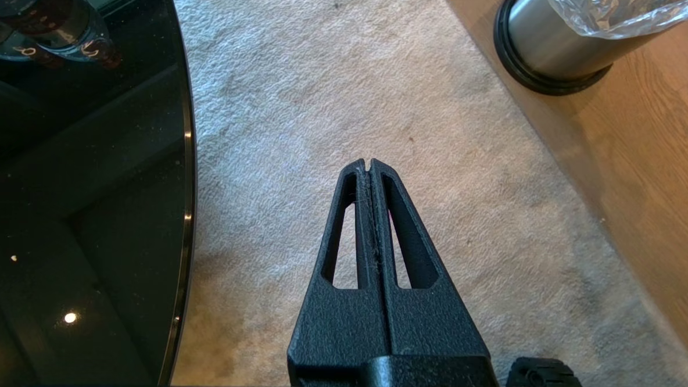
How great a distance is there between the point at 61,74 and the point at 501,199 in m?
0.647

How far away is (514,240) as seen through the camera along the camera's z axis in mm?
677

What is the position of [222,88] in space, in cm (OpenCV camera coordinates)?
(-21.9, -19.0, 68.4)

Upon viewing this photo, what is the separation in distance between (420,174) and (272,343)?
0.384 metres

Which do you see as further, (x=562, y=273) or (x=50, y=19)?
(x=562, y=273)

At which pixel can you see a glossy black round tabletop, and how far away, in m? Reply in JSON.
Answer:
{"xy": [78, 210], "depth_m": 0.219}

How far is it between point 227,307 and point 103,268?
1.476 ft

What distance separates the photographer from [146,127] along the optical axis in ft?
0.740

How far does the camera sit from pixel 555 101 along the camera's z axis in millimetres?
714

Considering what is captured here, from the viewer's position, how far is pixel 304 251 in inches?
25.87

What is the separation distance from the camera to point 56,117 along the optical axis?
0.738 ft

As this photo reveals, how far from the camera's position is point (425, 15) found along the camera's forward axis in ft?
2.356

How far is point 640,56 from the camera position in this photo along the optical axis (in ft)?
2.395

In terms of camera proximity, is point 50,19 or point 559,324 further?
point 559,324

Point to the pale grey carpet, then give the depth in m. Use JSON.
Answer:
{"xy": [323, 93], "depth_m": 0.692}

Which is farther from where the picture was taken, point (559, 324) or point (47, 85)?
point (559, 324)

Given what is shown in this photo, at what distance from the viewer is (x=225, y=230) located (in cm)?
65.2

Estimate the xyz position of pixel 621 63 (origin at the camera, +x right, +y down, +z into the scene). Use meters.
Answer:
(0.522, -0.246, 0.729)

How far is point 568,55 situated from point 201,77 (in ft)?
2.044
